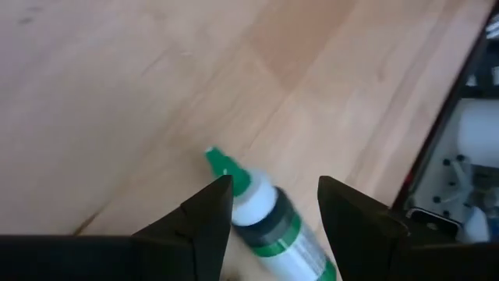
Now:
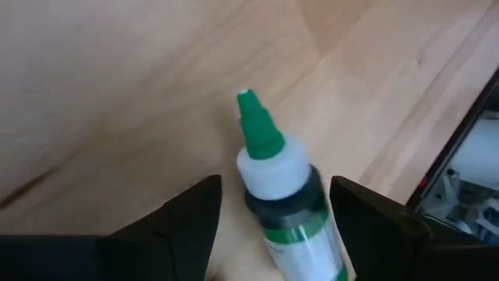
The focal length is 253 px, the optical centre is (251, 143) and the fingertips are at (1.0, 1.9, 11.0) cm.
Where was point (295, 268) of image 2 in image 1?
[288, 271]
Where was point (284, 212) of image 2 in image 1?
[263, 232]
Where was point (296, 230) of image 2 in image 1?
[277, 243]
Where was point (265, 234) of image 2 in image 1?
[254, 251]
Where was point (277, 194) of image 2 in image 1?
[253, 220]
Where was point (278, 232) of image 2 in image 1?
[263, 248]
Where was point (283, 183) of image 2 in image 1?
[255, 211]
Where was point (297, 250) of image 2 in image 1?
[285, 256]
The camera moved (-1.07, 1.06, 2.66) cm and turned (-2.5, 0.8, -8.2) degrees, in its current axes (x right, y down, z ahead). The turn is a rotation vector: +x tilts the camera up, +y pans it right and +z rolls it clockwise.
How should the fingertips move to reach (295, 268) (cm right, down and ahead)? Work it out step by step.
In image 1: (288, 271)
Lens distortion: small
With the camera's turn undone = (288, 271) rotated by (2.5, -0.8, 8.2) degrees = (266, 261)
Disparity in x = 266 - 295 = -29 px
Pixels from centre = 266 - 251 = 15 px
Depth = (focal length · move right - pixels from centre · move ahead) / disparity = (253 · (-1.07) - 15 · 2.66) / (-29) = (-270.71 - 39.9) / (-29) = -310.61 / (-29) = 10.7 cm
Right of the camera = (x - centre x) · depth / focal length = (295 - 251) · 10.7 / 253 = 1.9 cm
Down from the camera = (y - centre y) · depth / focal length = (268 - 143) · 10.7 / 253 = 5.3 cm
From the fingertips = (right, down, depth) - fingertips = (1.9, 5.3, 10.7) - (1.0, 1.9, 11.0) = (0.9, 3.4, -0.3) cm
Between the fingers? no
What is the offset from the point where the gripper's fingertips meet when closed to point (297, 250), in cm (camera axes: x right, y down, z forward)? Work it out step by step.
In image 1: (285, 256)
Lens distortion: small
With the camera's turn undone = (285, 256) rotated by (2.5, -0.8, 8.2) degrees = (265, 246)
Disparity in x = 265 - 297 = -32 px
Pixels from centre = 265 - 251 = 14 px
Depth = (focal length · move right - pixels from centre · move ahead) / disparity = (253 · (-1.07) - 14 · 2.66) / (-32) = (-270.71 - 37.24) / (-32) = -307.95 / (-32) = 9.6 cm
Right of the camera = (x - centre x) · depth / focal length = (297 - 251) · 9.6 / 253 = 1.7 cm
Down from the camera = (y - centre y) · depth / focal length = (250 - 143) · 9.6 / 253 = 4.1 cm
From the fingertips = (right, down, depth) - fingertips = (1.7, 4.1, 9.6) - (1.0, 1.9, 11.0) = (0.7, 2.2, -1.4) cm
Between the fingers? maybe
